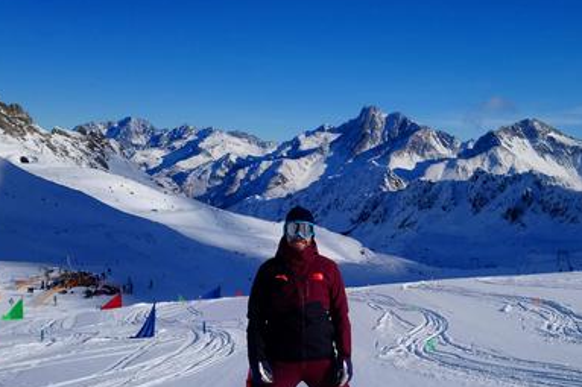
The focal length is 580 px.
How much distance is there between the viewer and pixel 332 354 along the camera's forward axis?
166 inches

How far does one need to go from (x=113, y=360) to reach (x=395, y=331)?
7250 mm

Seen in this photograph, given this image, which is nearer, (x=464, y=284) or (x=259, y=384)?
(x=259, y=384)

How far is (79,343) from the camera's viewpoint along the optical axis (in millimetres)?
16289

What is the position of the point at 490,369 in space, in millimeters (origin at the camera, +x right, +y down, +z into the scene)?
(3359, 2986, 9298)

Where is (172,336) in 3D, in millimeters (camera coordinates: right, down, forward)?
(-3348, 4143, 17150)

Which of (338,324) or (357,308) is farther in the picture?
(357,308)

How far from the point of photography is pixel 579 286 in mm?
23968

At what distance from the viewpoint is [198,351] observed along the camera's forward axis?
13775 millimetres

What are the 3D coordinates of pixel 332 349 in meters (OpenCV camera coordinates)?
(0.30, 1.15, 4.21)

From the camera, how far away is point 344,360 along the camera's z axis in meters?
4.19

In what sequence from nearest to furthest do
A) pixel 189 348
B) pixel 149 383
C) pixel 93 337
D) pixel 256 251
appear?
pixel 149 383
pixel 189 348
pixel 93 337
pixel 256 251

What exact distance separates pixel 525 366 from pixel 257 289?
22.8 feet

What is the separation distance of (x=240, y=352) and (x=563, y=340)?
7.30 meters

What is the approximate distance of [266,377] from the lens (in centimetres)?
406

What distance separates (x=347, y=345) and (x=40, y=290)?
34.6m

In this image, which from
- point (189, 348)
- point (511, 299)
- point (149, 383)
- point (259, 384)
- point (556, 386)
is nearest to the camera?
point (259, 384)

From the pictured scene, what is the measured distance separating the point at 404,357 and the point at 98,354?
7153 millimetres

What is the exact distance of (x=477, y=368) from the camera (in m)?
9.53

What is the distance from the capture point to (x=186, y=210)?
8142 cm

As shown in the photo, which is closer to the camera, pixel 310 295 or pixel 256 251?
pixel 310 295

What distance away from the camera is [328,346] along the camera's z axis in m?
4.18

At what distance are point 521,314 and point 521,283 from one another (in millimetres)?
12254
